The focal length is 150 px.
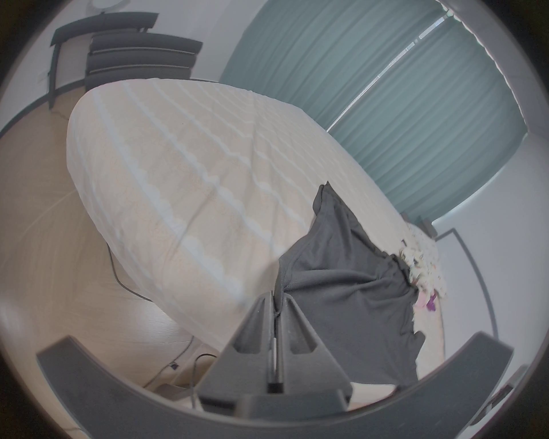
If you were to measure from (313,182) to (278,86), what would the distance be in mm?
1732

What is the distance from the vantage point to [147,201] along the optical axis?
13.0 centimetres

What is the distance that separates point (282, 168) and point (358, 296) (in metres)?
0.290

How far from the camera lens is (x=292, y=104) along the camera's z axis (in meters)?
1.403

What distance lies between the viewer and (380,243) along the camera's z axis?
431 millimetres

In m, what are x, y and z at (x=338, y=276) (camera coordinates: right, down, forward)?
(0.096, 0.083, 0.199)

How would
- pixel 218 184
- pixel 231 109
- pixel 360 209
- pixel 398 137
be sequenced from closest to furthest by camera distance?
pixel 218 184 → pixel 231 109 → pixel 360 209 → pixel 398 137

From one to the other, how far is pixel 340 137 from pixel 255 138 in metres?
1.476

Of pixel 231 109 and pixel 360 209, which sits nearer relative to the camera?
pixel 231 109

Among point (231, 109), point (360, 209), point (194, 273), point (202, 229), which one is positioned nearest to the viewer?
point (194, 273)

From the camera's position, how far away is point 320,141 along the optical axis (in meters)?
0.711

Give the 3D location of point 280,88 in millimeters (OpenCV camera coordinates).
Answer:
(76, -1493, 1350)

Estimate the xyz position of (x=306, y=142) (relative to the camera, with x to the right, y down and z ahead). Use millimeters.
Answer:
(132, -307, 541)

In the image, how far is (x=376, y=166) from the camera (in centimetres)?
136.2

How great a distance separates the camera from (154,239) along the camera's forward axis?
120mm

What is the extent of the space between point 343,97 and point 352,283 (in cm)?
171.8

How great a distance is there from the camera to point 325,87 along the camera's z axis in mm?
1153

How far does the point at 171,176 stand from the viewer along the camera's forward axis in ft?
0.526

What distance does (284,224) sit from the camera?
22.4 centimetres

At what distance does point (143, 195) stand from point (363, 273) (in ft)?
1.154

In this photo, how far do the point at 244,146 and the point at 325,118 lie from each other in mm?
1548

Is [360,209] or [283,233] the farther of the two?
[360,209]

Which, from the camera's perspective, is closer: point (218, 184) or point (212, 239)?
point (212, 239)
